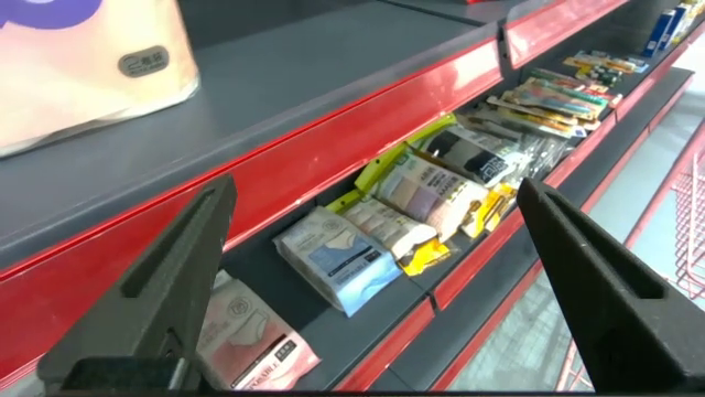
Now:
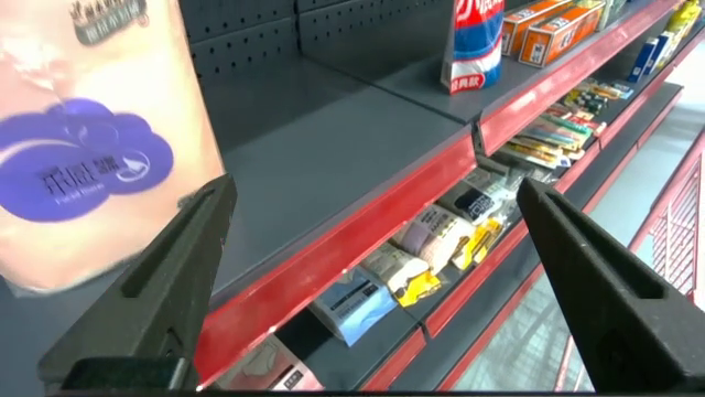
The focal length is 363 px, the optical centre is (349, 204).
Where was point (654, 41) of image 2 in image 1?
[671, 12]
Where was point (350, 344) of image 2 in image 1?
[350, 315]
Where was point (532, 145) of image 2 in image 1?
[545, 114]
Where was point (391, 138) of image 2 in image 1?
[400, 36]
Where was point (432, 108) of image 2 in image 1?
[444, 15]
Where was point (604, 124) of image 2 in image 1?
[620, 95]
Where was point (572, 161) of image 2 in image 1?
[587, 132]
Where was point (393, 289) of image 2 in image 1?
[398, 256]
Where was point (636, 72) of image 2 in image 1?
[651, 46]
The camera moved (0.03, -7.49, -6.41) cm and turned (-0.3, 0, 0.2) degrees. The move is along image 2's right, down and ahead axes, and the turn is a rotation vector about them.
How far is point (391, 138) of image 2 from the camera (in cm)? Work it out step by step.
In image 1: (400, 36)
Lens distortion: small
Without the rotation = (400, 36) rotated by (0.3, 0, -0.2) degrees = (400, 34)
Disparity in y = 34 − 138 = -104 px
Pixels from centre = 34 − 204 = -170 px
Depth = (focal length × move down − pixels from centre × move ahead) ÷ disparity = (363 × (-7.49) − (-170) × (-6.41)) ÷ (-104) = (-2718.87 − 1089.7) ÷ (-104) = -3808.57 ÷ (-104) = 36.6 cm
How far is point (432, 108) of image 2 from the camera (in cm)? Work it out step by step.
In image 1: (444, 15)
Lens distortion: small
Without the rotation = (444, 15) rotated by (0.3, 0, -0.2) degrees = (444, 12)
Disparity in y = 12 − 108 = -96 px
Pixels from centre = 12 − 204 = -192 px
Depth = (focal length × move down − pixels from centre × move ahead) ÷ disparity = (363 × (-7.49) − (-192) × (-6.41)) ÷ (-96) = (-2718.87 − 1230.72) ÷ (-96) = -3949.59 ÷ (-96) = 41.1 cm
